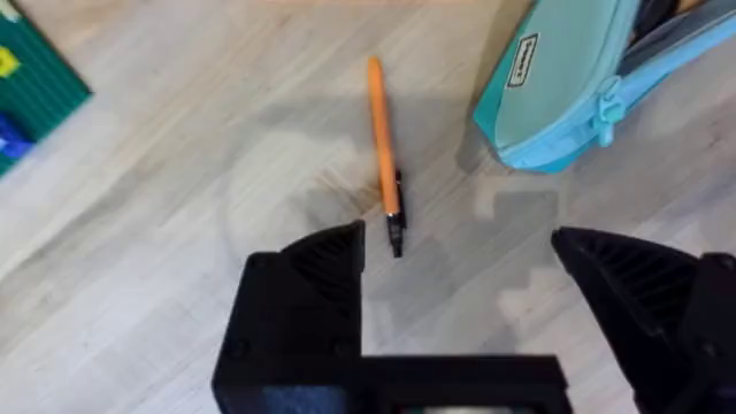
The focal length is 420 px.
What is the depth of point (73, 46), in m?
0.327
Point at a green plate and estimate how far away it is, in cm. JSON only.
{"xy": [33, 79], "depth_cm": 32.4}
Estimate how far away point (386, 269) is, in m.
0.327
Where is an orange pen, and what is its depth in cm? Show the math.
Location: (382, 137)
Edges: (372, 55), (400, 257)
Span in pixels = √((400 - 372)² + (257 - 55)²) = 204 px
Actual span ≈ 15.4 cm
Distance = focal length × actual span / span in pixels = 420 × 15.4 / 204 = 31.7 cm
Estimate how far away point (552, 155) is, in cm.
27.3
